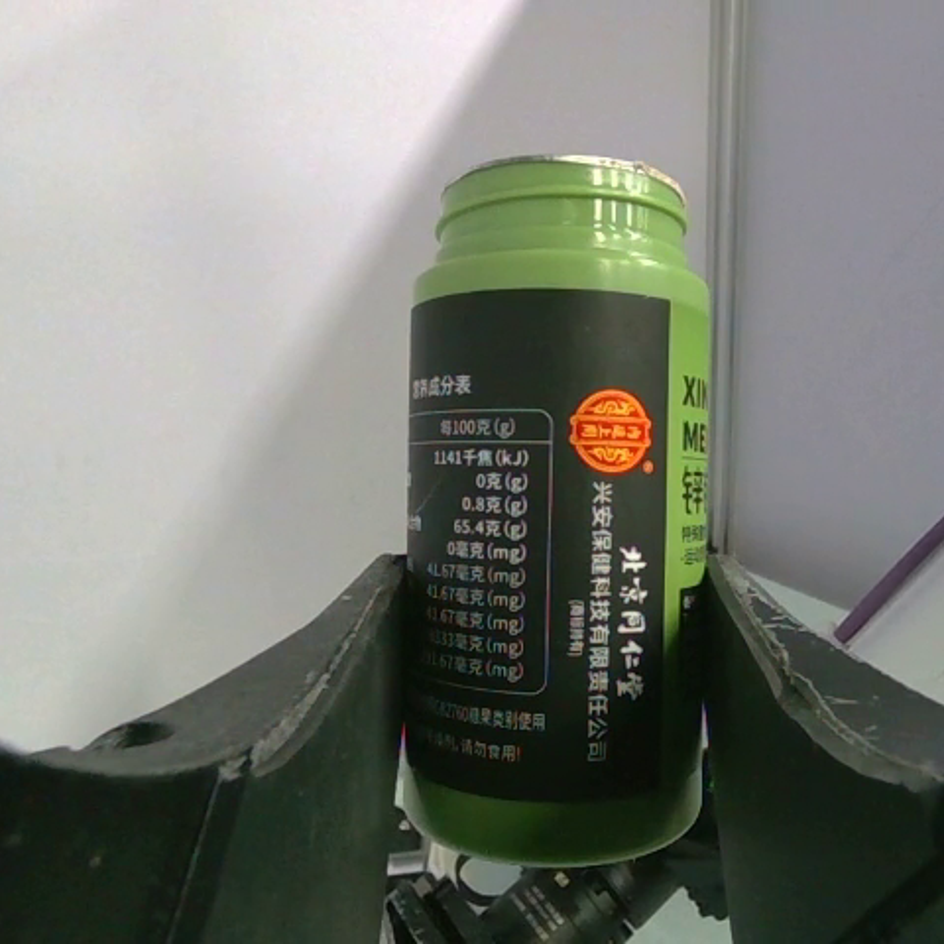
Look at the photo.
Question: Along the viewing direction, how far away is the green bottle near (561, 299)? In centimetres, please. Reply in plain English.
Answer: Relative to the camera, the green bottle near (561, 299) sits at a depth of 11.9 cm.

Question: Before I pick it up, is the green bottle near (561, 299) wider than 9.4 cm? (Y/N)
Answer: N

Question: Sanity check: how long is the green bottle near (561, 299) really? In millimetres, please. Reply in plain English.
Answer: Measured end to end, the green bottle near (561, 299) is approximately 101 mm.

